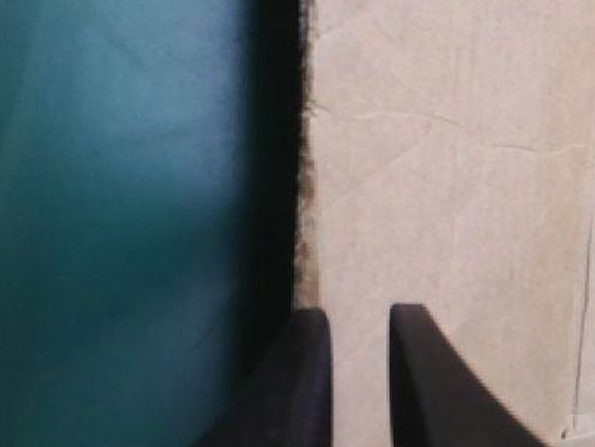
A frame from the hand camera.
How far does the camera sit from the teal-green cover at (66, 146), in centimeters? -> 16.0 cm
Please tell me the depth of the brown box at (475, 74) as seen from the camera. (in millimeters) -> 180 mm
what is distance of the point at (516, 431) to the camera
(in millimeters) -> 80 mm
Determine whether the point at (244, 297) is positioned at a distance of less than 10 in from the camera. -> yes
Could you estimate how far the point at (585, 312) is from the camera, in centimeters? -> 21.8 cm
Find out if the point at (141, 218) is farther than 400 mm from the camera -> no
